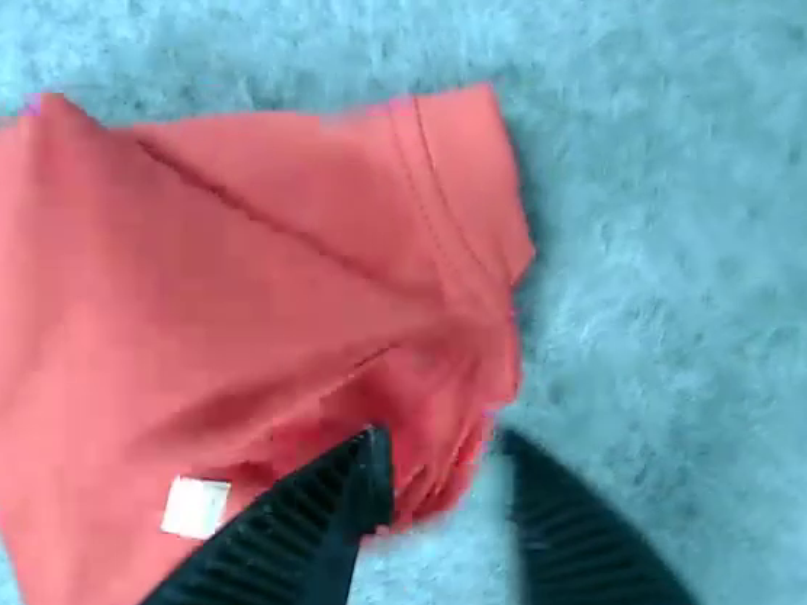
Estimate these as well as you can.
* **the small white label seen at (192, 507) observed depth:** 17.2 cm.
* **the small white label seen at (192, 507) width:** 1.6 cm.
